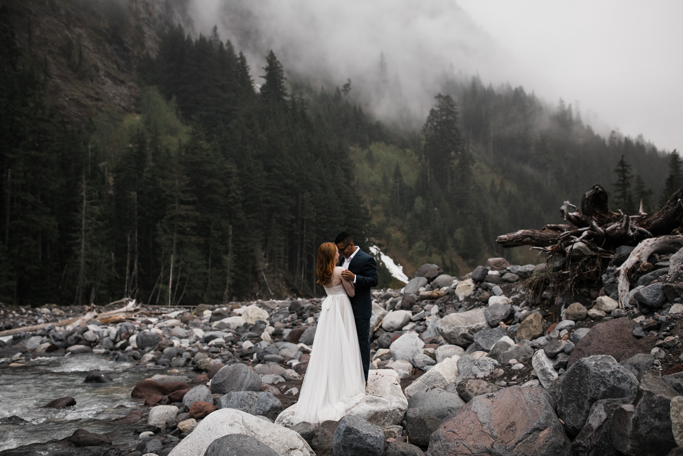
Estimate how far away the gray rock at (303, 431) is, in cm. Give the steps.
Edges: (292, 426), (310, 441)
Actual span ≈ 27.3 cm
Apparent span = √((310 − 292)² + (441 − 426)²) = 23 px
Focal length ≈ 400 px
Distance = focal length × actual span ÷ apparent span = 400 × 27.3 ÷ 23 = 474.8 cm
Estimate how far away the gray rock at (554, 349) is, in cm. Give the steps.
Edges: (545, 353), (564, 341)
Actual span ≈ 33.5 cm
Apparent span = √((564 − 545)² + (353 − 341)²) = 22 px
Distance = focal length × actual span ÷ apparent span = 400 × 33.5 ÷ 22 = 609.1 cm
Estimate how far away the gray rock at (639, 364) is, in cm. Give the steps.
Edges: (619, 362), (654, 358)
Actual span ≈ 40.4 cm
Apparent span = √((654 − 619)² + (362 − 358)²) = 35 px
Distance = focal length × actual span ÷ apparent span = 400 × 40.4 ÷ 35 = 461.7 cm
